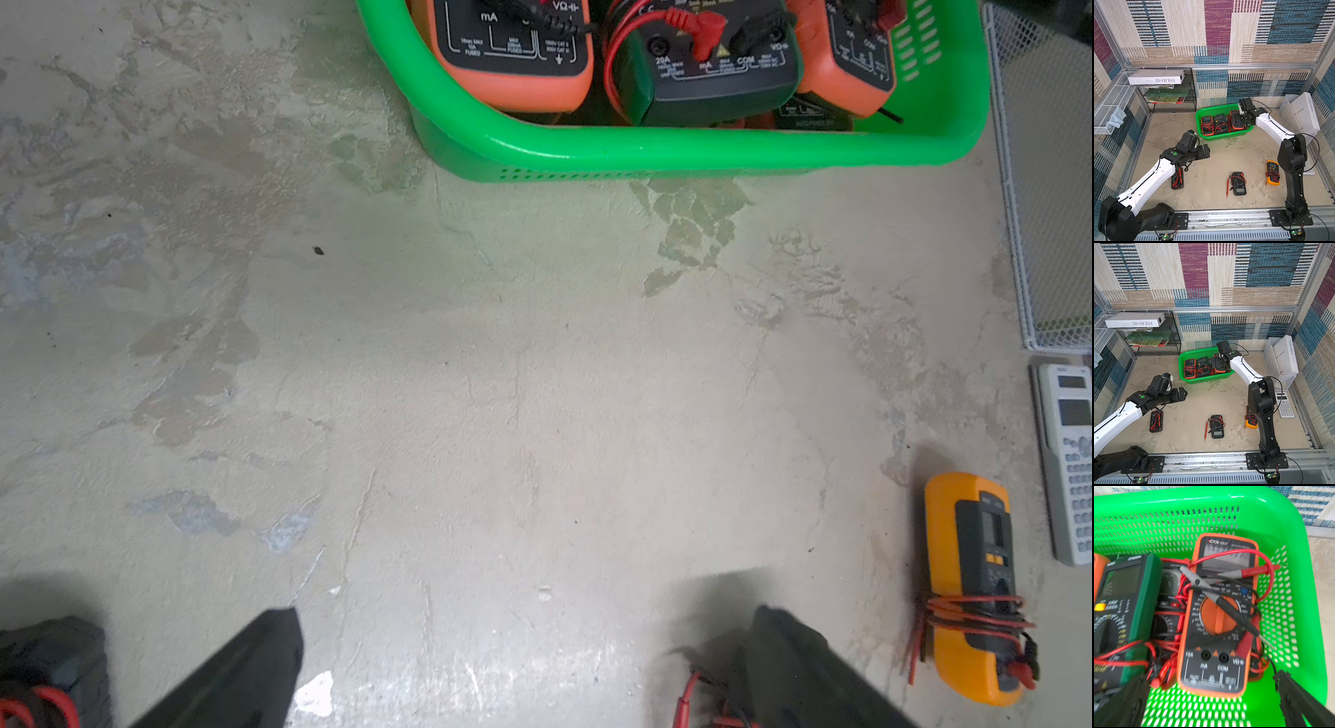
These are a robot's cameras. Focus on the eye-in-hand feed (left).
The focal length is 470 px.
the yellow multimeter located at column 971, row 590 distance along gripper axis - 0.156 metres.
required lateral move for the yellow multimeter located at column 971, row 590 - Right.
